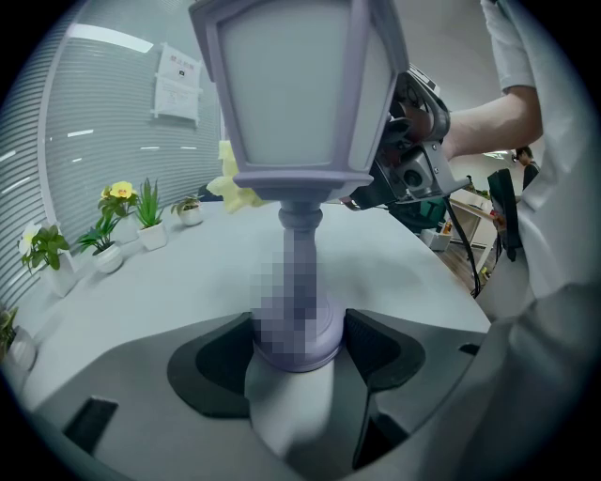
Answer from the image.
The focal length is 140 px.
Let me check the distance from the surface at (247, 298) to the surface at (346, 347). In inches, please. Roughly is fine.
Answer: 4 in
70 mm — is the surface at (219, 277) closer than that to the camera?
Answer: No
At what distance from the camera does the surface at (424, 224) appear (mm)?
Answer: 1316 mm
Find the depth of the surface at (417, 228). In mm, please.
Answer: 1363 mm
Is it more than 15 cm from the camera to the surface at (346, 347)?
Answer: No
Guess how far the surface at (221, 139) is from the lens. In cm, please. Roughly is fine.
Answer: 90 cm
